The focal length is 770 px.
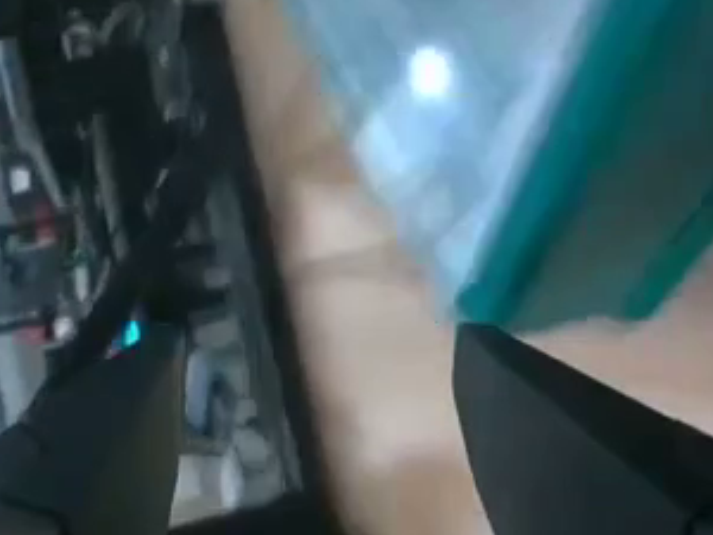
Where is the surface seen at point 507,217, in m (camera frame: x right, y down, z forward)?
(0.019, -0.007, 0.103)

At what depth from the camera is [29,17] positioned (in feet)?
1.390

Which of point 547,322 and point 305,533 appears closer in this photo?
point 547,322

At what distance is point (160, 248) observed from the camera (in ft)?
1.379

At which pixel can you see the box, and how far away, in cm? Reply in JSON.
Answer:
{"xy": [626, 72], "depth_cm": 8.1}

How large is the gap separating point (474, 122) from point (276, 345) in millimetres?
351

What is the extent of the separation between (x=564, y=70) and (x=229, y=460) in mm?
430

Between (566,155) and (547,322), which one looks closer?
(566,155)

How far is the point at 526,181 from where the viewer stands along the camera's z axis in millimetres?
97

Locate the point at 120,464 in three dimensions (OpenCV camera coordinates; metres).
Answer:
(-0.022, 0.018, 0.070)

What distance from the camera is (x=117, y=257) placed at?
0.418 meters

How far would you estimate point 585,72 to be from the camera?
0.083 meters

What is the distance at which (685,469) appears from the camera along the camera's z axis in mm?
70

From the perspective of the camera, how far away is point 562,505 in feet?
0.270

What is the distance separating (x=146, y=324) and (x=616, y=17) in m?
0.404

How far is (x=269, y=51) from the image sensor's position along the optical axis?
35.8 centimetres

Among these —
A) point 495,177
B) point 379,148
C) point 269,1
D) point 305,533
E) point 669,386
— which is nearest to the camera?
point 495,177

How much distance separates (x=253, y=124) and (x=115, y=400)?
0.353 m
